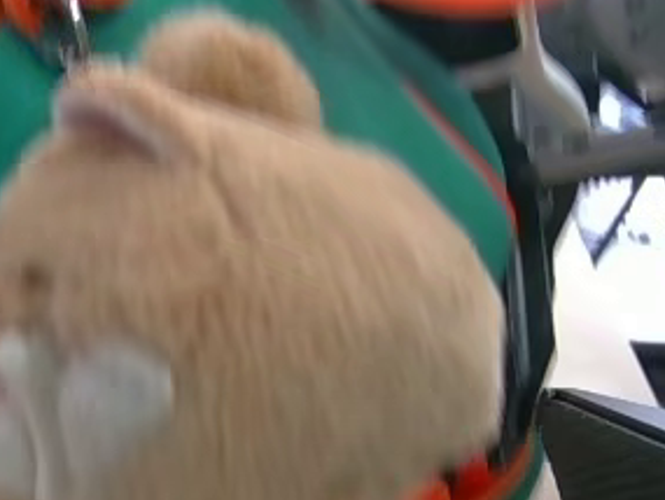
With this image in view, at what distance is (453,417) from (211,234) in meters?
0.038

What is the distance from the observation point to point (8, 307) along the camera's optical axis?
0.355ft

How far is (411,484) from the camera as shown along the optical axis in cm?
11.9

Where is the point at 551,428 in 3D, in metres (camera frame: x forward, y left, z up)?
(0.112, -0.025, -0.021)

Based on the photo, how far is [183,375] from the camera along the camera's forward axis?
0.104 m

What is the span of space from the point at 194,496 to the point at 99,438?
0.013 m

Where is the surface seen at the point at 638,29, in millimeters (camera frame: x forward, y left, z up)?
(322, -95, 69)

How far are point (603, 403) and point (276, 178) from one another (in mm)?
47

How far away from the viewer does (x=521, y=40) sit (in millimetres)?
247

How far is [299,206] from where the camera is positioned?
11.7 centimetres

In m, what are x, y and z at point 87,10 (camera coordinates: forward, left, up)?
(0.155, 0.041, 0.040)

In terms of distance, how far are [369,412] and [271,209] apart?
0.028 metres

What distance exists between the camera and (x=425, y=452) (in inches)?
4.64

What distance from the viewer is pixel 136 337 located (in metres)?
0.104

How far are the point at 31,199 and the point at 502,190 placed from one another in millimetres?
134

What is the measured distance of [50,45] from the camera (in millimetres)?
148

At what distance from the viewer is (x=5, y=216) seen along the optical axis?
0.116 m
